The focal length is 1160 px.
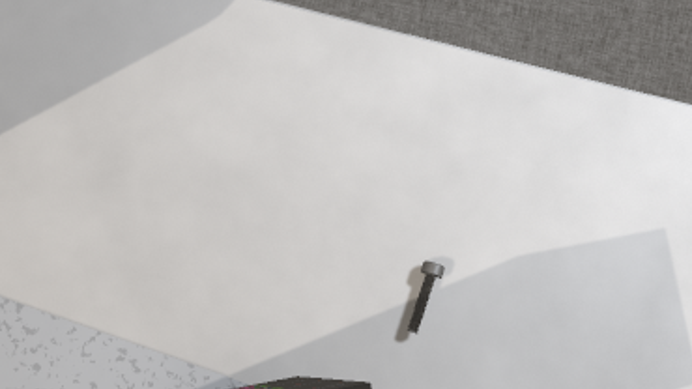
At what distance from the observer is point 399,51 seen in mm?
637

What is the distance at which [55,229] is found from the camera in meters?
0.594

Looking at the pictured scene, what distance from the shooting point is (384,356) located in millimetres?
612

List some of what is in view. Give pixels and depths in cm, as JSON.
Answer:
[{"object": "bolt", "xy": [425, 292], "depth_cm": 61.2}]

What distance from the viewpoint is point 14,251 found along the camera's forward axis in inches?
23.17

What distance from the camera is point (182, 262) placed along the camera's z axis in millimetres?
602

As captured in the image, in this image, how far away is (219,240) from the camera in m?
0.607
